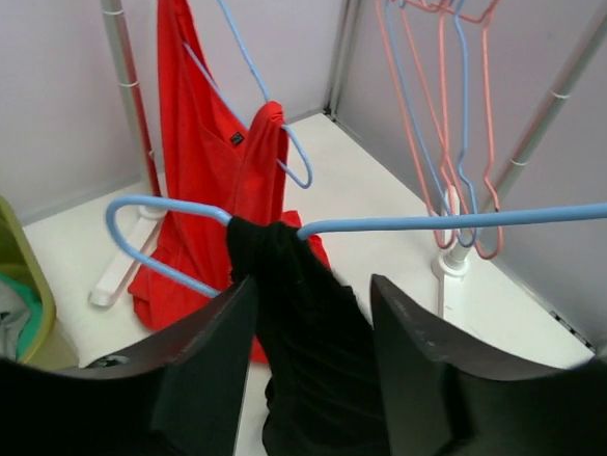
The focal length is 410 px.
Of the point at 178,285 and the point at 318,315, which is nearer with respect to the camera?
the point at 318,315

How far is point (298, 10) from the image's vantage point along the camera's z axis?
0.744 meters

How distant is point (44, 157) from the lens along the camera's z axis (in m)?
0.635

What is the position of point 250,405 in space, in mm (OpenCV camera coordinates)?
(-69, 231, 526)

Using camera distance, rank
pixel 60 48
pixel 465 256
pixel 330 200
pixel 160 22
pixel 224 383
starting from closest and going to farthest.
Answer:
pixel 224 383, pixel 160 22, pixel 60 48, pixel 465 256, pixel 330 200

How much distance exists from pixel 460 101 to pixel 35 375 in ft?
2.540

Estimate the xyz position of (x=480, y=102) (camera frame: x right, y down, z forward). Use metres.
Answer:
(0.300, -0.212, 0.679)

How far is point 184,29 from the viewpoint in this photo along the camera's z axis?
1.623 ft

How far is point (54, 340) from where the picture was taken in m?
0.417

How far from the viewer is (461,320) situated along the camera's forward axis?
62.1 centimetres

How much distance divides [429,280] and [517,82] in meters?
0.341

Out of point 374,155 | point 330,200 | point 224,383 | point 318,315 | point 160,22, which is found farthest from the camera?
point 374,155

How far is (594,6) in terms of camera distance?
0.503 m

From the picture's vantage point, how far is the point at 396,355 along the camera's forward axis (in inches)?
3.94

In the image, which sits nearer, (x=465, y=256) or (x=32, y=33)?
(x=32, y=33)

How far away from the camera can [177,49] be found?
0.501 meters

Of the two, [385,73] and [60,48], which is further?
[385,73]

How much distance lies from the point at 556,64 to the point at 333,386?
0.598 meters

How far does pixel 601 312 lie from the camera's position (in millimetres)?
654

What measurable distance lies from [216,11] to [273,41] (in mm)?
135

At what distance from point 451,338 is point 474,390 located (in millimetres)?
39

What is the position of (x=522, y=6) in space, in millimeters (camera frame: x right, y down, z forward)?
(310, -313, 567)

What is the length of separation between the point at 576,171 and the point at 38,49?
768mm
